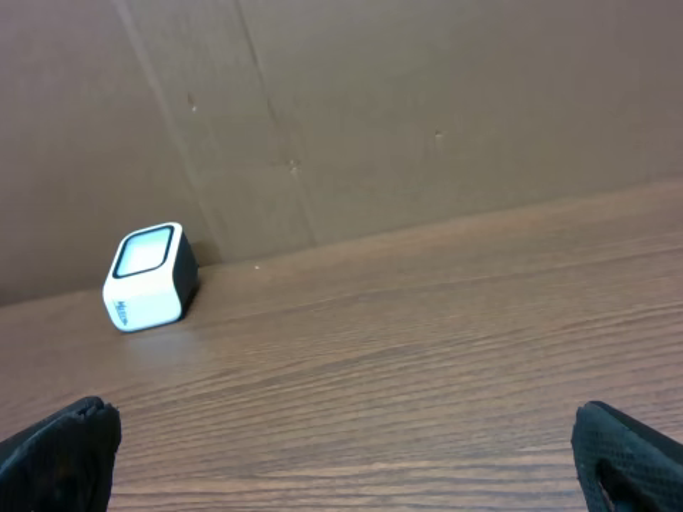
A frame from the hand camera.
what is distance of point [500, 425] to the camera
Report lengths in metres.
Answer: 0.304 m
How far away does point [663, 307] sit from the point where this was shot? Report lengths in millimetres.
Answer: 358 mm
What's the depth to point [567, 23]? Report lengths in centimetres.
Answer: 49.5 cm
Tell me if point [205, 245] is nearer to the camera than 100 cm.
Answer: yes
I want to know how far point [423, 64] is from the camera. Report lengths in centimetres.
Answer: 53.4 cm
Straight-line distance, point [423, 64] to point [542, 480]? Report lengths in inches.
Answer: 17.6 in
